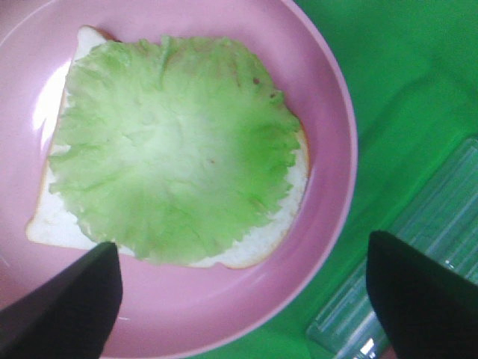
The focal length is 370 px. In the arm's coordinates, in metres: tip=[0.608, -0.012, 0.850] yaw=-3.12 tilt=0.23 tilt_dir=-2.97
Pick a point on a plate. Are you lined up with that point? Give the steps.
Plate: at (180, 312)
Where the gripper would land: (203, 180)
Offset right in the image ≈ -0.014 m
Offset up in the image ≈ -0.086 m
Image right, in the arm's axes = (cos(yaw), sin(yaw)) = (cos(-3.12), sin(-3.12)) = (-1.000, -0.022)
Image up, in the arm's axes = (-sin(yaw), cos(yaw)) = (0.022, -1.000)
Move = offset right * image right + offset up * image up = -0.014 * (-1.000, -0.022) + (-0.086) * (0.022, -1.000) = (0.012, 0.086) m
Goal = tip + move = (0.608, -0.012) + (0.012, 0.086) = (0.620, 0.074) m
Length of the move = sqrt(0.012^2 + 0.086^2) = 0.087 m
Lined up (within 0.02 m)? 0.087 >= 0.02, so no
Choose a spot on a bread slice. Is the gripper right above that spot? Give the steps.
Bread slice: at (54, 226)
Where the gripper would land: (203, 180)
Offset right in the image ≈ -0.072 m
Offset up in the image ≈ -0.019 m
Image right, in the arm's axes = (cos(yaw), sin(yaw)) = (cos(-3.12), sin(-3.12)) = (-1.000, -0.022)
Image up, in the arm's axes = (-sin(yaw), cos(yaw)) = (0.022, -1.000)
Move = offset right * image right + offset up * image up = -0.072 * (-1.000, -0.022) + (-0.019) * (0.022, -1.000) = (0.072, 0.021) m
Goal = tip + move = (0.608, -0.012) + (0.072, 0.021) = (0.680, 0.009) m
Length of the move = sqrt(0.072^2 + 0.021^2) = 0.075 m
Lined up (within 0.02 m)? 0.075 >= 0.02, so no
